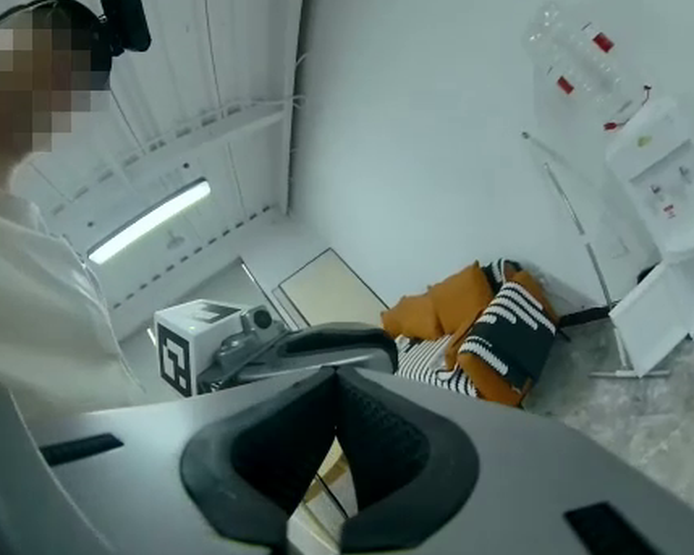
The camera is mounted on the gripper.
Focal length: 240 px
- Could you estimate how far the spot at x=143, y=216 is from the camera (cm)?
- Maybe 159.2 cm.
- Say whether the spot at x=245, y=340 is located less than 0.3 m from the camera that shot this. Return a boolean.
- true
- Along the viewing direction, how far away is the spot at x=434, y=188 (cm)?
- The depth is 151.5 cm.
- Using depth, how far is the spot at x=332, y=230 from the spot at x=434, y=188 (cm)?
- Best guess: 180.1 cm.
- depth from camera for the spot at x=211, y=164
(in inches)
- Around 83.1 in.
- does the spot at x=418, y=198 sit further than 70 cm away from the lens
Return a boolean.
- true
